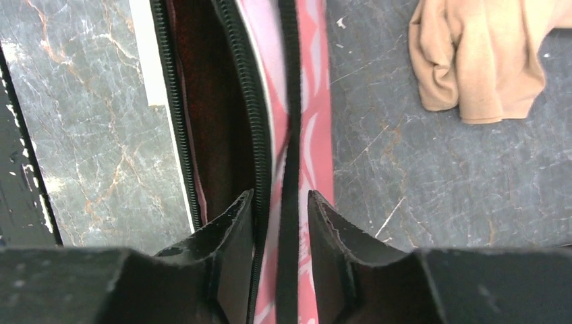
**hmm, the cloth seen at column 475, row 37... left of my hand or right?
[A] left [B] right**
B

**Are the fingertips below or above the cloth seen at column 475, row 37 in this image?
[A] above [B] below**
B

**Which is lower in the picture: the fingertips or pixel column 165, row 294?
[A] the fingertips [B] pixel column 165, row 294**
B

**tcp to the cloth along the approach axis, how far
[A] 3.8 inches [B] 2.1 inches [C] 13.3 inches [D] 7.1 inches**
D

